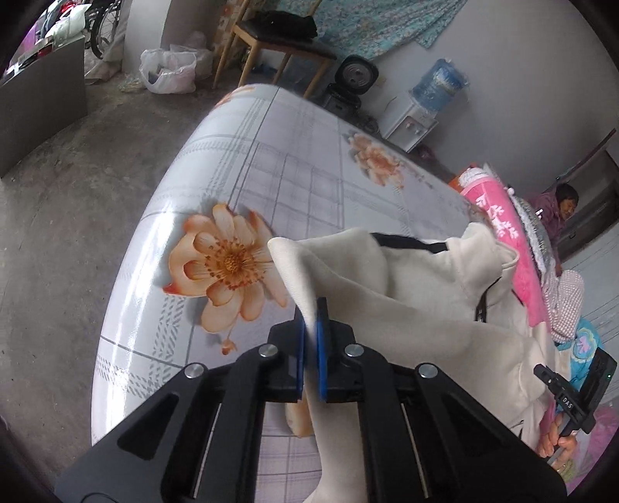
Input: Camera distance of the spot at (x=380, y=255)? (in centimeters) A rough figure will do. Number only.
Output: 18
Input: Camera distance of the spot at (x=426, y=342)? (in centimeters) A rough figure will do. Number only.
Output: 16
Input: Camera distance of the spot at (x=489, y=162)? (in centimeters) A rough figure will do. Number only.
Output: 150
Input: Camera distance of the spot at (x=205, y=259)? (in centimeters) A rough figure will do. Number only.
Output: 13
Input: Camera distance of the spot at (x=468, y=130)? (in centimeters) A rough figure will do. Number only.
Output: 132
